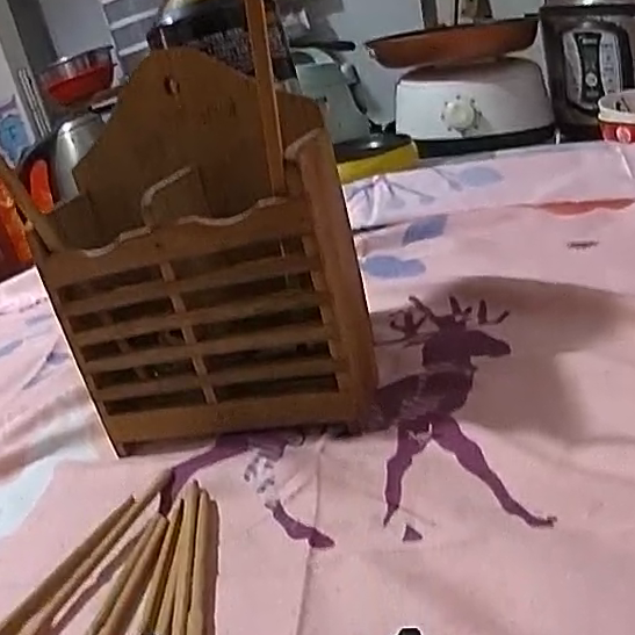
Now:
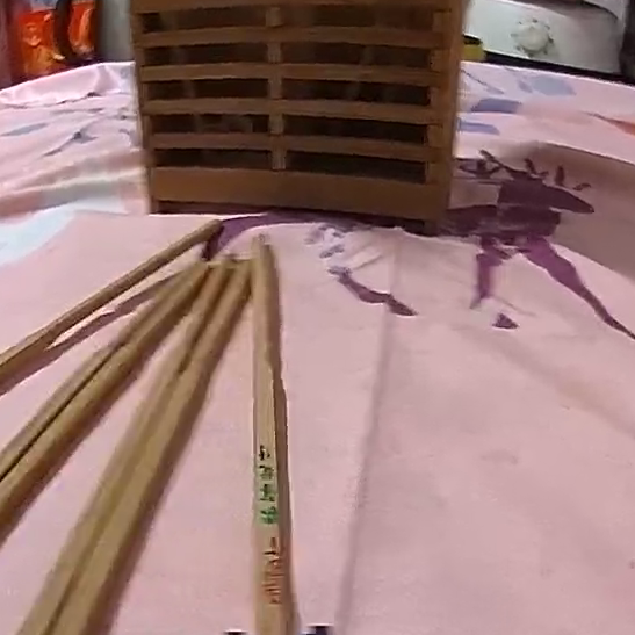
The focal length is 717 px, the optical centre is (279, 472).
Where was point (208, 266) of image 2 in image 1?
[164, 522]
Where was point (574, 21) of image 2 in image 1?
[496, 86]
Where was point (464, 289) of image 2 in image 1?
[377, 505]
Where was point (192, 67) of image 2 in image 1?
[116, 327]
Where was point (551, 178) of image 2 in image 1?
[474, 315]
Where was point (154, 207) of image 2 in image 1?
[120, 449]
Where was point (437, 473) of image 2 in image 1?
out of view
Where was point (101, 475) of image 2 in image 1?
out of view
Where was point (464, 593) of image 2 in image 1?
out of view
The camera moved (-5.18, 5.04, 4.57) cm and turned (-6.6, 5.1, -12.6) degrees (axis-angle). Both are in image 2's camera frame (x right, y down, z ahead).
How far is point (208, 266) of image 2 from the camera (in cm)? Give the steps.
Same point in image 1: (164, 522)
Lens distortion: too large to triangulate
Estimated depth ≈ 26.2 cm
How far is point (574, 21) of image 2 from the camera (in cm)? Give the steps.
Same point in image 1: (496, 86)
Lens distortion: too large to triangulate
Estimated depth ≈ 71.9 cm
